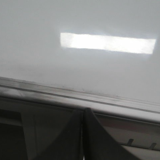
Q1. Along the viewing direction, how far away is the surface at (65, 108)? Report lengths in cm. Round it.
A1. 18 cm

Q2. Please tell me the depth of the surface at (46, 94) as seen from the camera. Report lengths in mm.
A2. 178 mm

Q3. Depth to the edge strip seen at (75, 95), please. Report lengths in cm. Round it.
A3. 18 cm

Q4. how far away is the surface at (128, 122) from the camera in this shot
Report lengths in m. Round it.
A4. 0.17 m

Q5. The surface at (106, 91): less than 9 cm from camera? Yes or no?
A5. No

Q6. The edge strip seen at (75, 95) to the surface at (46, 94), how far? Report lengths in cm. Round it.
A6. 3 cm

